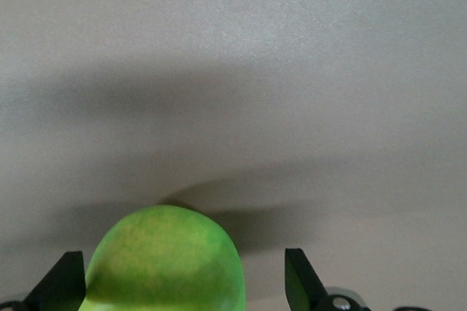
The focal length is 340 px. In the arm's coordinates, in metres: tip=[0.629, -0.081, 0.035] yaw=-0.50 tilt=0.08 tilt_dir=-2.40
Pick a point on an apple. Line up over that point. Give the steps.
Apple: pixel (161, 276)
Where the gripper would land: (185, 256)
Offset right in the picture ≈ -0.009 m
Offset up in the picture ≈ 0.002 m
Picture right, in the arm's axes = (cos(yaw), sin(yaw)) = (cos(-0.50), sin(-0.50)) = (0.878, -0.479)
Picture up, in the arm's axes = (-sin(yaw), cos(yaw)) = (0.479, 0.878)
Move = offset right × picture right + offset up × picture up = -0.009 × (0.878, -0.479) + 0.002 × (0.479, 0.878) = (-0.007, 0.006) m
New position = tip + move = (0.629, -0.081) + (-0.007, 0.006) = (0.622, -0.075) m
Length of the move = √((-0.007)² + 0.006²) = 0.009 m
Lined up before moving (within 0.02 m)? 0.009 < 0.02, so yes
